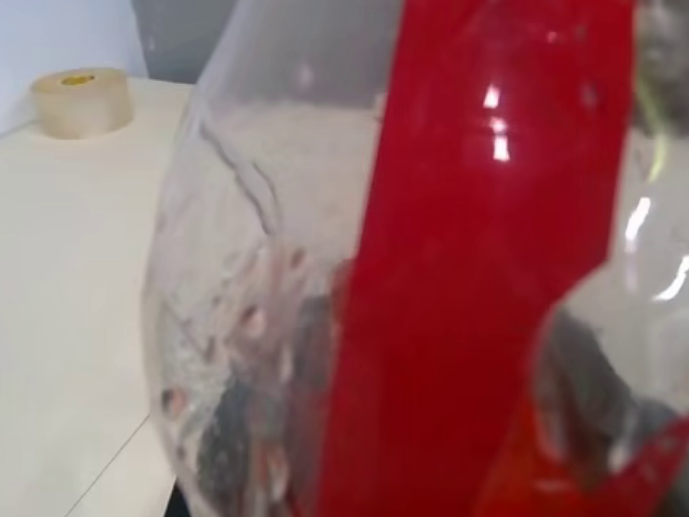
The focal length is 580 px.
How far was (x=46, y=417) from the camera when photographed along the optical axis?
296mm

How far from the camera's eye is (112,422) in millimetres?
292

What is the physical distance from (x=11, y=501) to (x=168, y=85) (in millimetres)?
637

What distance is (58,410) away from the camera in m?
0.299

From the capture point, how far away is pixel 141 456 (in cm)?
27.3

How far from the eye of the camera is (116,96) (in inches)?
25.96

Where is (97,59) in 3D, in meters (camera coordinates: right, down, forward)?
(-0.323, -0.262, 0.765)

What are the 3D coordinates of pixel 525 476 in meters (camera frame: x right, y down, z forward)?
(0.025, 0.030, 0.078)

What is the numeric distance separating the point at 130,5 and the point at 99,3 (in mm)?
59

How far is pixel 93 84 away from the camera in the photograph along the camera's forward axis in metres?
0.643

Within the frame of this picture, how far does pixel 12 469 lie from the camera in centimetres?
27.0

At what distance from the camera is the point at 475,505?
67 millimetres

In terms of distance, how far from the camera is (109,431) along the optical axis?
11.27 inches

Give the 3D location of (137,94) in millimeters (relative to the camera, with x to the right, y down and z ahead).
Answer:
(-269, -214, 759)
